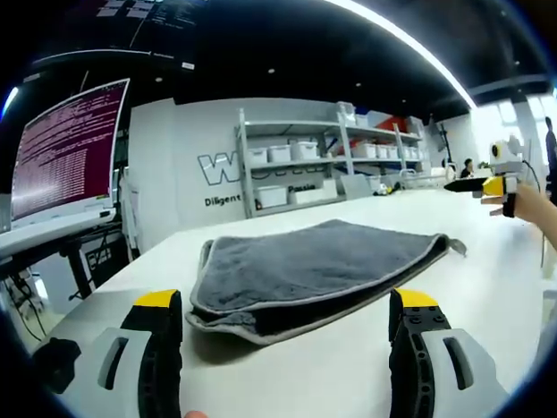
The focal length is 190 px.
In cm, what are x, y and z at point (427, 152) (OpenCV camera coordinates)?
(411.3, -157.7, 386.8)

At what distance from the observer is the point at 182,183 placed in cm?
249.8

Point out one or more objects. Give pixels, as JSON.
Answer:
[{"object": "white desk", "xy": [495, 265]}, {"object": "grey towel", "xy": [307, 273]}]

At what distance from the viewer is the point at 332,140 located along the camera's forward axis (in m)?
3.290

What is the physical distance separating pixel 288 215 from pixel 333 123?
2.183 meters

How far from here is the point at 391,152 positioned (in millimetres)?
3099

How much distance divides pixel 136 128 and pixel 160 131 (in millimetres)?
437

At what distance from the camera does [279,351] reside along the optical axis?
0.371 feet

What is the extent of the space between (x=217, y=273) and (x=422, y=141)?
5.753 m

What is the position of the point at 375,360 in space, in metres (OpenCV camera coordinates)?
(0.063, 0.100, 0.082)

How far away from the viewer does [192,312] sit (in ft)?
0.444

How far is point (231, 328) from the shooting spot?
0.383 ft

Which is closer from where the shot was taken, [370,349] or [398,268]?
[370,349]

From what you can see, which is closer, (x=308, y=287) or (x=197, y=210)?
(x=308, y=287)

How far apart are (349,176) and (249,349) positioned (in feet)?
8.386

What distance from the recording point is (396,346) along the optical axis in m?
0.055

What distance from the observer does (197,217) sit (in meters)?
2.589

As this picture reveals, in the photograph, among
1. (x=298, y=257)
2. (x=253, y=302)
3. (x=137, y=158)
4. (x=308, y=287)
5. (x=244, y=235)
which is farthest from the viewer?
(x=137, y=158)
